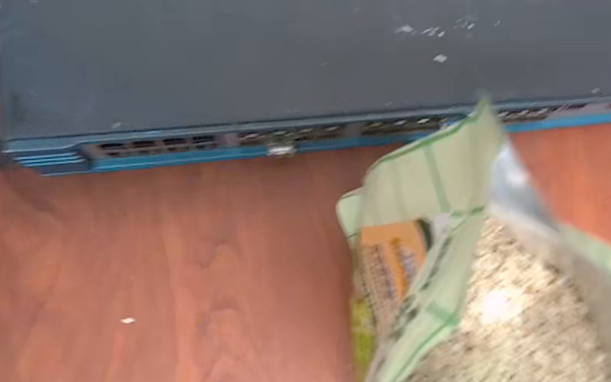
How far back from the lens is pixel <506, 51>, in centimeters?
29.1 centimeters
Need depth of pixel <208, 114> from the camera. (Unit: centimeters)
27.8 centimeters
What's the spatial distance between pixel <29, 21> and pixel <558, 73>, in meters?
0.274 meters
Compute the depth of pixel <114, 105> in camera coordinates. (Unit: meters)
0.277 meters
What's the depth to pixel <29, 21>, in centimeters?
28.4 centimeters
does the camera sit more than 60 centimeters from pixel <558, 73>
no
